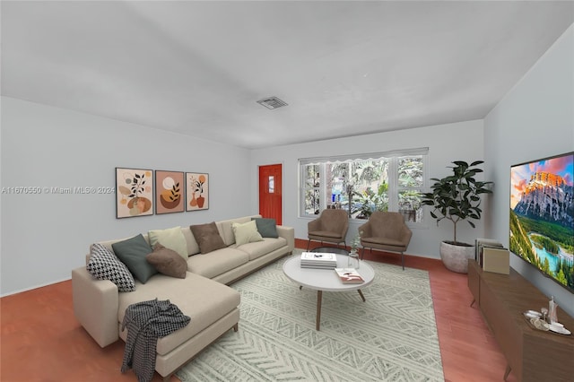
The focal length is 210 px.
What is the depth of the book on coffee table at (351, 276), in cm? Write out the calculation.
Opposite edges: (334, 269), (364, 281)
True span ≈ 33.3 cm
Span in the image = √((364 − 334)² + (281 − 269)²) = 32 px
Depth = focal length × true span / span in the image = 210 × 33.3 / 32 = 218.5 cm
